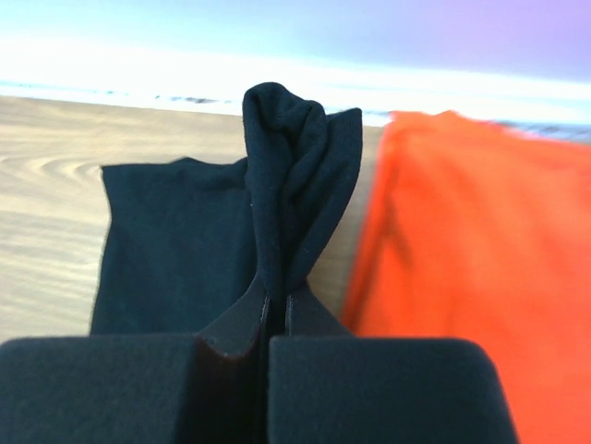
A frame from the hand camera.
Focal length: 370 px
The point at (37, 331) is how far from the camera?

Somewhere near 29.3 centimetres.

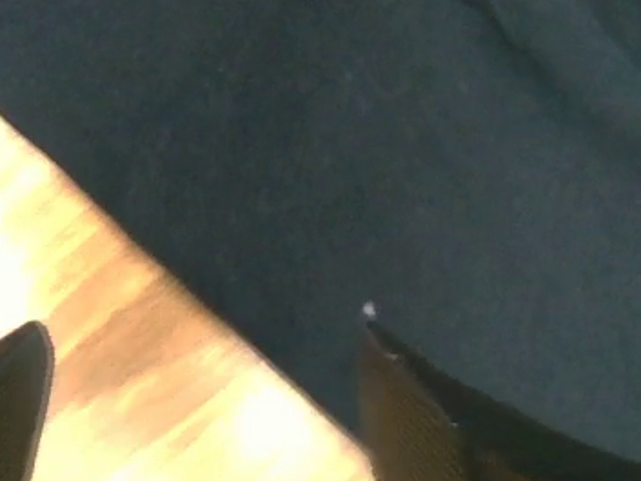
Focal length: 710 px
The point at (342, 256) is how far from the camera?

Somewhere near 21.0 centimetres.

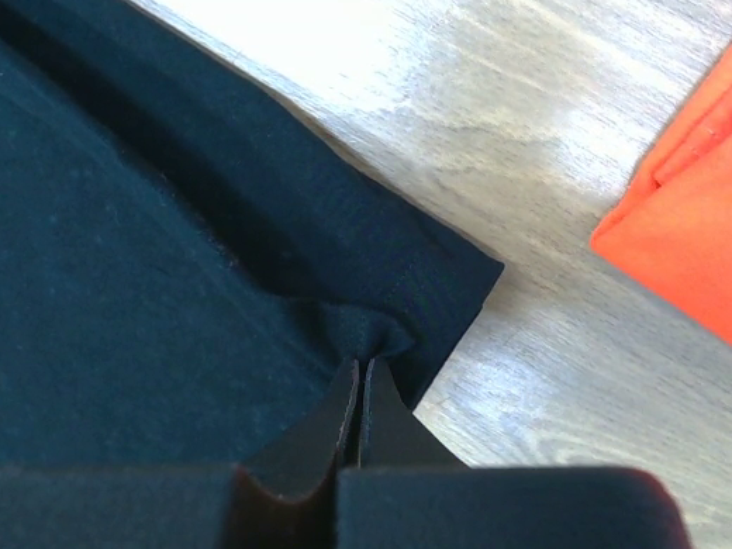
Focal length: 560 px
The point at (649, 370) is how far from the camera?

Somewhere near 17.7 centimetres.

